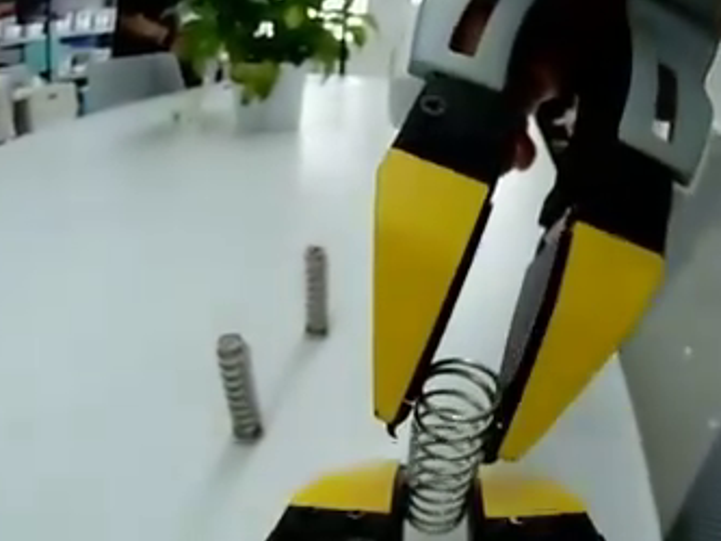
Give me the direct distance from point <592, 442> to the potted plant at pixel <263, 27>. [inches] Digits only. 31.3
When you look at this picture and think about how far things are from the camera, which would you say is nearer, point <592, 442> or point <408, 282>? point <408, 282>
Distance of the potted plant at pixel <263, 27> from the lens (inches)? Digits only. 28.6
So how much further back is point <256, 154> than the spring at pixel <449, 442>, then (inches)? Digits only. 23.1
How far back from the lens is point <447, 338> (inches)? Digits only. 11.2
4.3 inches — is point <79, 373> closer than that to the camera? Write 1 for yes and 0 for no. 0
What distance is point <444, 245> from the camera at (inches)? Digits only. 3.0
